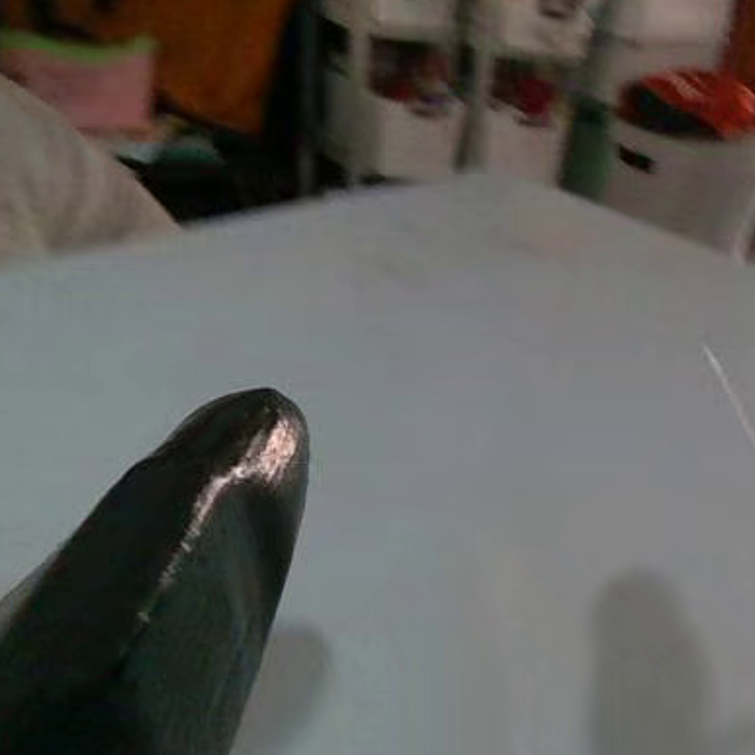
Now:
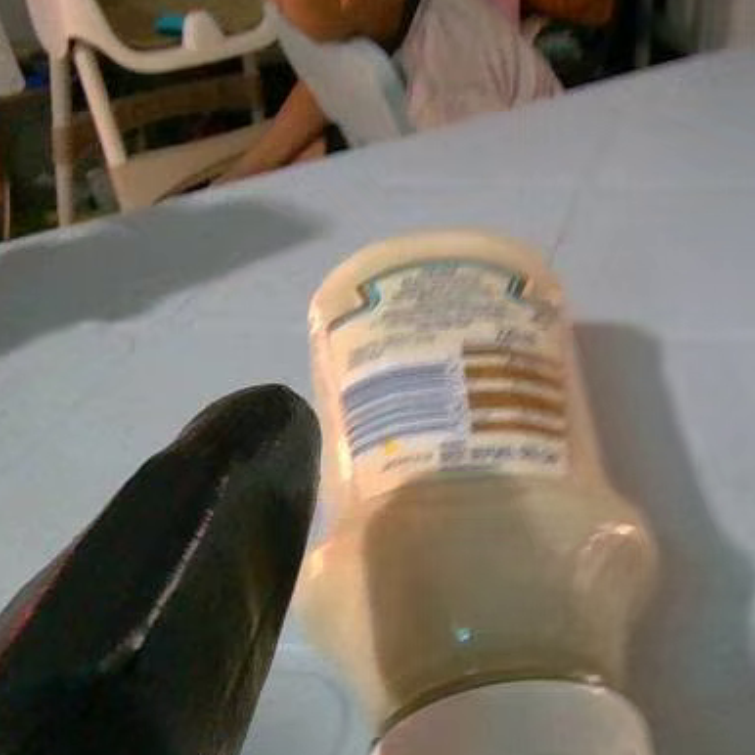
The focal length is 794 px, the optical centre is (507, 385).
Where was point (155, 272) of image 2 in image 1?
out of view
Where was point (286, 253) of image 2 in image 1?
out of view
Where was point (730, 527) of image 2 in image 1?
out of view
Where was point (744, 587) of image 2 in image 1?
out of view
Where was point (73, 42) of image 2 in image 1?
out of view
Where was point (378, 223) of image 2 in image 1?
out of view
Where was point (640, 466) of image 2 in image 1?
out of view
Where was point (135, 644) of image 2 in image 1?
on the gripper
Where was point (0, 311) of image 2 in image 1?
out of view
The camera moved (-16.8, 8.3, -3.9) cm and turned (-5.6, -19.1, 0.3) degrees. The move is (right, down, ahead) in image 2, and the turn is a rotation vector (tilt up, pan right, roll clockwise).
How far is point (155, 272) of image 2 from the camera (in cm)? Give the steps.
Match in image 1: out of view, so can't triangulate
Depth by eye ≈ 28.4 cm
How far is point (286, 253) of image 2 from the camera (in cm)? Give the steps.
Match in image 1: out of view, so can't triangulate
Depth by eye ≈ 28.9 cm
